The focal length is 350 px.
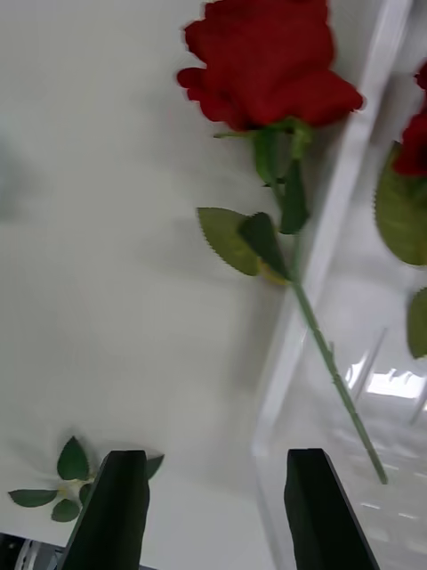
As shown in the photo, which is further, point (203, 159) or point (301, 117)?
point (203, 159)

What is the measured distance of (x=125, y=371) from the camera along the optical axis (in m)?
0.303

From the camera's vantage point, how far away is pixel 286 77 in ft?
0.530

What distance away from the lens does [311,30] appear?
153 mm

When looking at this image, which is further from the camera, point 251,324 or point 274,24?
point 251,324

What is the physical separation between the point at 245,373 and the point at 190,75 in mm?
214

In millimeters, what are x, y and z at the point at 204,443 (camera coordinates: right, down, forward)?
(-4, 142, 315)

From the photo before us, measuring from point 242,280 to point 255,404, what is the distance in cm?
10.9

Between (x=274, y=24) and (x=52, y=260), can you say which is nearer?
(x=274, y=24)

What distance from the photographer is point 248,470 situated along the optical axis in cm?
31.8

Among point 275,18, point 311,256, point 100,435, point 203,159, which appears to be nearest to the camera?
point 275,18

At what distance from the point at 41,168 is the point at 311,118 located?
0.195m

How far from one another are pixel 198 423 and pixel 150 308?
11.4cm

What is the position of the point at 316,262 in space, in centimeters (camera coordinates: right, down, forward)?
(6.4, -1.4, 21.0)

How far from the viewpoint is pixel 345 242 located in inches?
9.33

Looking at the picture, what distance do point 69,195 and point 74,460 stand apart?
0.805 ft

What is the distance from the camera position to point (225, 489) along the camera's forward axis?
1.081 feet

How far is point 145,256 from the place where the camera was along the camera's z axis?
26.7 cm

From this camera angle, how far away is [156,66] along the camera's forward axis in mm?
224

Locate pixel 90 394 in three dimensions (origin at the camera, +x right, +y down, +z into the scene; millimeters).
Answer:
(-108, 99, 318)

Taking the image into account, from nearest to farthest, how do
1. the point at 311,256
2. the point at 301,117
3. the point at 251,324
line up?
the point at 301,117 → the point at 311,256 → the point at 251,324

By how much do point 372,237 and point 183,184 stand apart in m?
0.133

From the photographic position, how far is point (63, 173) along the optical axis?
25.6 cm
